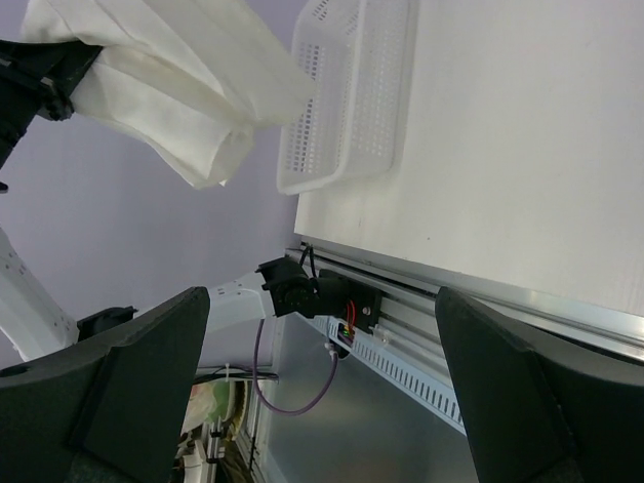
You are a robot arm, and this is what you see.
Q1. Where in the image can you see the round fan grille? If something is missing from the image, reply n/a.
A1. n/a

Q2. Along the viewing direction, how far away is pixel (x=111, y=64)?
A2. 46.6 cm

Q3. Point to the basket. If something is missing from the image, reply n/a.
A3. (x=353, y=97)

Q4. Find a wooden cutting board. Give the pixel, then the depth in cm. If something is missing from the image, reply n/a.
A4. n/a

